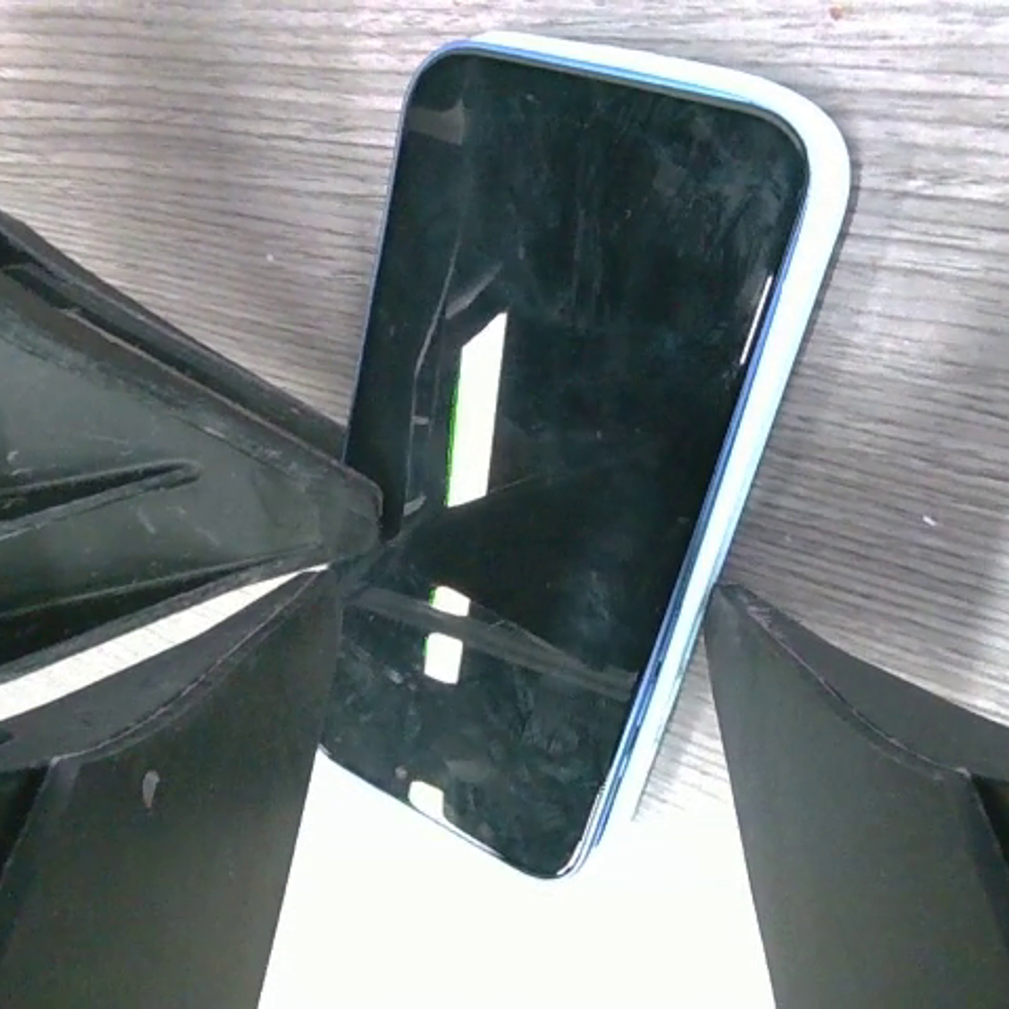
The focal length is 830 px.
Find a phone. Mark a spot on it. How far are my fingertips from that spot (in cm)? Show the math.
Where the fingertips would meet: pixel (517, 603), depth ≈ 14.9 cm
Phone: pixel (616, 219), depth ≈ 12.8 cm
Forward = object depth − fingertip depth = 12.8 − 14.9 = -2.1 cm
Right of the fingertips ≈ 1.6 cm
Down from the fingertips ≈ -6.2 cm
Straight-line distance = √(forward² + right² + down²) = √((-2.1)² + 1.6² + (-6.2)²) = 6.7 cm
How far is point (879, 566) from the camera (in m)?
0.137
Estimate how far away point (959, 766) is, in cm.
6.8
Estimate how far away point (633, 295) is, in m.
0.129
